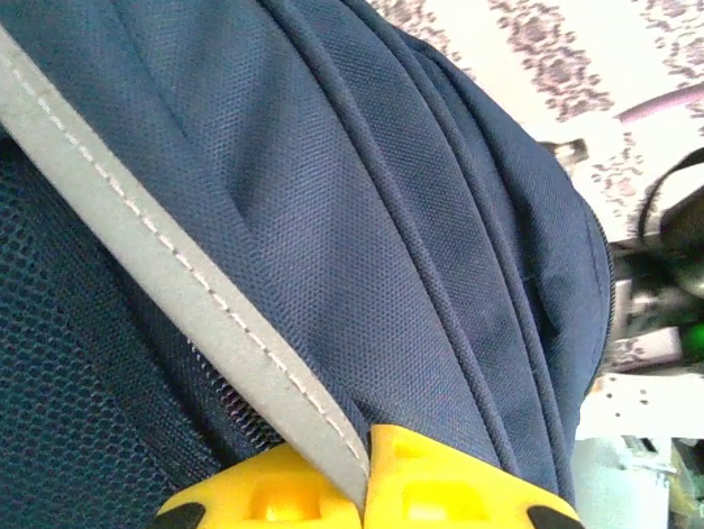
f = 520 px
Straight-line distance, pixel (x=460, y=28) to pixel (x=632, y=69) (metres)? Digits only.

0.216

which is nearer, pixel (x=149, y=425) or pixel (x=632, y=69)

pixel (x=149, y=425)

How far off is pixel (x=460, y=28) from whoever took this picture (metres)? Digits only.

0.659

